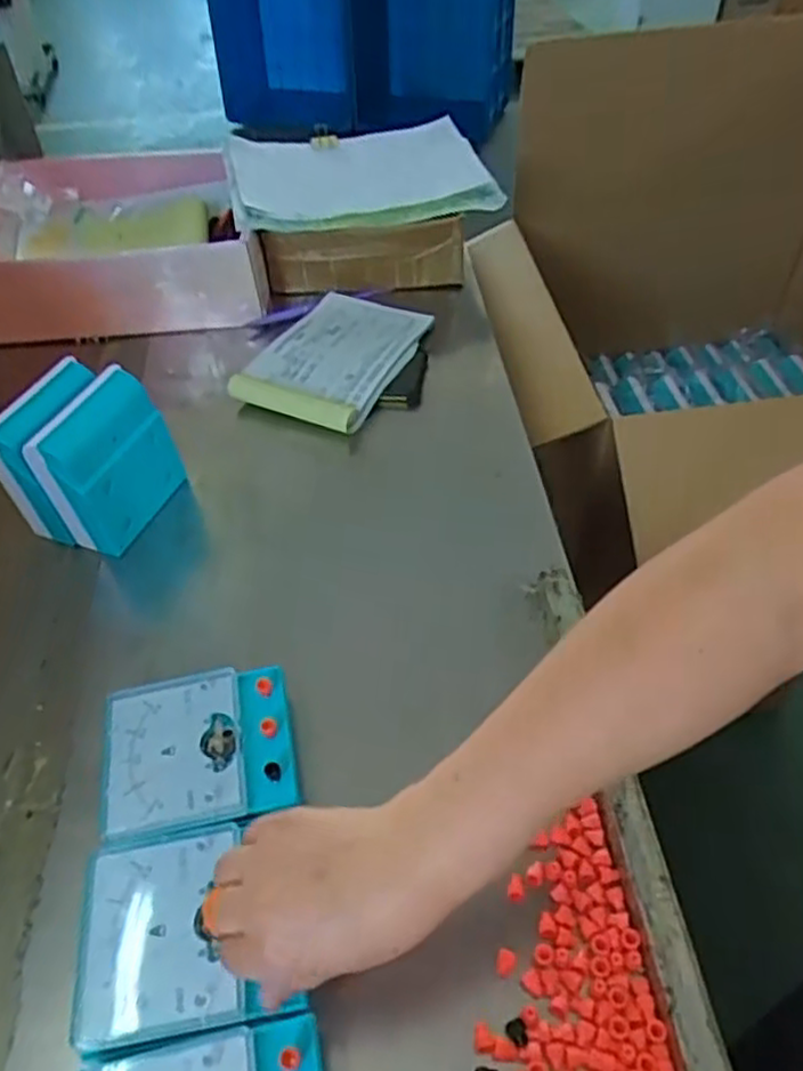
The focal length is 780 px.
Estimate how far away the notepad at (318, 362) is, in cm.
79.3
